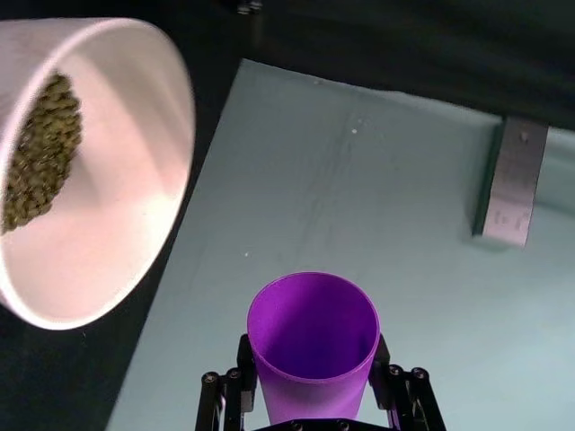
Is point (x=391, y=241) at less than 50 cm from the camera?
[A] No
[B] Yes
[A]
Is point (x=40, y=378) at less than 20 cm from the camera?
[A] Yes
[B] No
[B]
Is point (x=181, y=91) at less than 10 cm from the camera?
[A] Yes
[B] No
[B]
